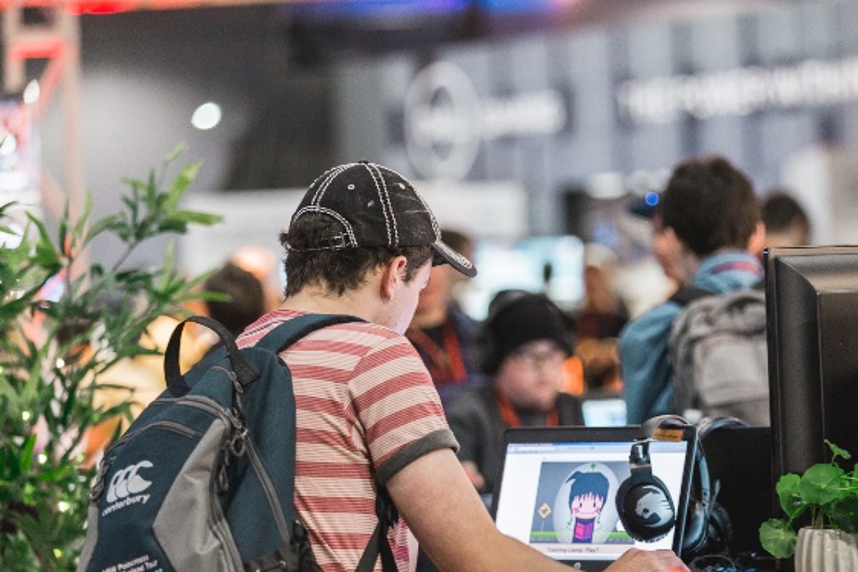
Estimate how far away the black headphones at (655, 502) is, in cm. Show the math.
Edges: (678, 416), (678, 554)
Real size ≈ 21.3 cm
Apparent size = 554 - 416 = 138 px
Focal length ≈ 2930 px
Depth = focal length × real size / apparent size = 2930 × 21.3 / 138 = 452.2 cm
